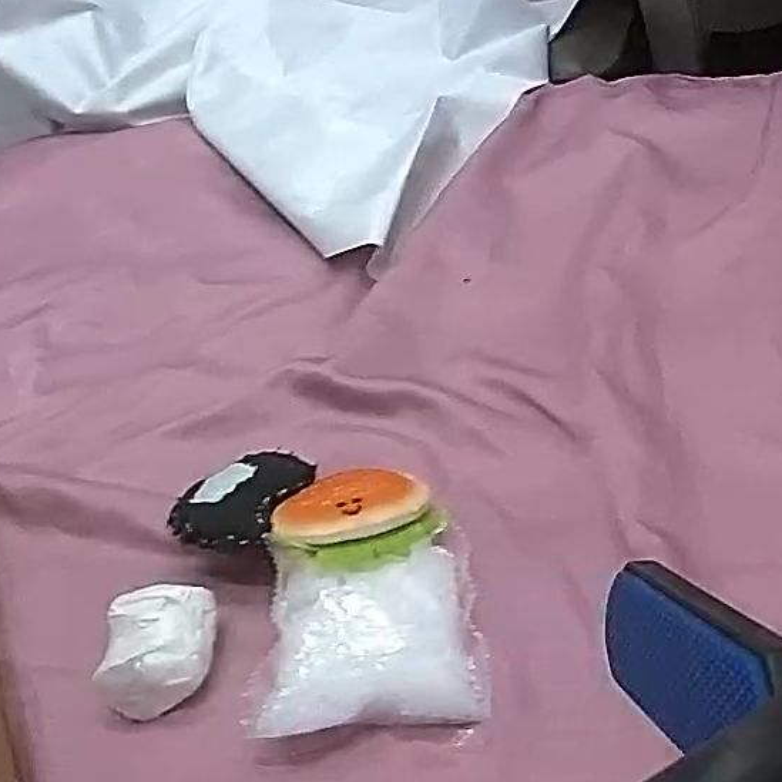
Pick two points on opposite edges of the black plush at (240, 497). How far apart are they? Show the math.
Real size ≈ 4.7 cm
Opposite edges: (201, 547), (276, 452)
Size in pixels = sqrt((276 - 201)^2 + (547 - 452)^2) = 121 px
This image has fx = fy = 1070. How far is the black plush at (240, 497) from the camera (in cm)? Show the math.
Depth = focal length * real size / size in pixels = 1070 * 4.7 / 121 = 41.6 cm
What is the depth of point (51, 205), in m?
0.702
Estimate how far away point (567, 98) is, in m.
0.594
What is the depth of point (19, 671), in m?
0.396
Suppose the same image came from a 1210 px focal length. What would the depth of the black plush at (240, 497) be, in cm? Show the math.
Depth = focal length * real size / size in pixels = 1210 * 4.7 / 121 = 47.0 cm
